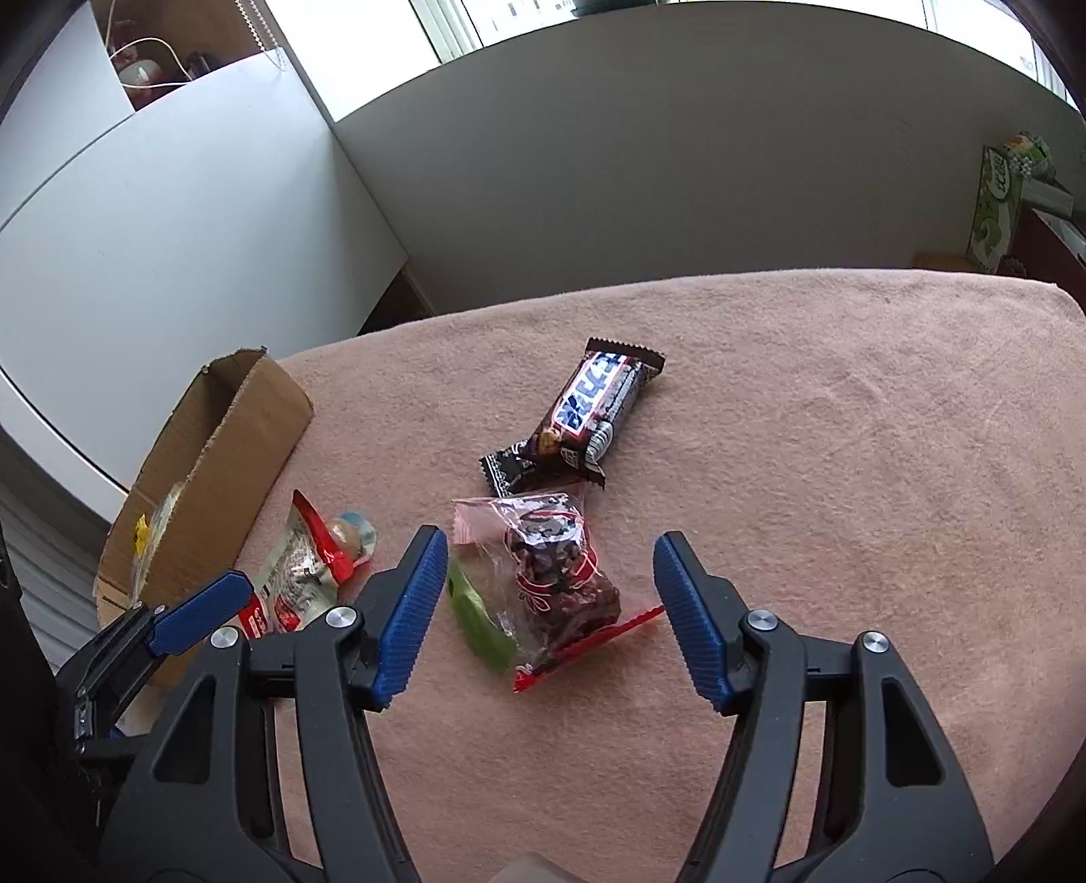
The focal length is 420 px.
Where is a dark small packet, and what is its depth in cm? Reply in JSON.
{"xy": [597, 397], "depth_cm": 16.8}
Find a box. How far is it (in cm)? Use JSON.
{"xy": [243, 415], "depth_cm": 21.8}
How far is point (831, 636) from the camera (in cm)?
10.2
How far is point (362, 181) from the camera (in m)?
0.589
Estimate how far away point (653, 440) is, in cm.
17.2
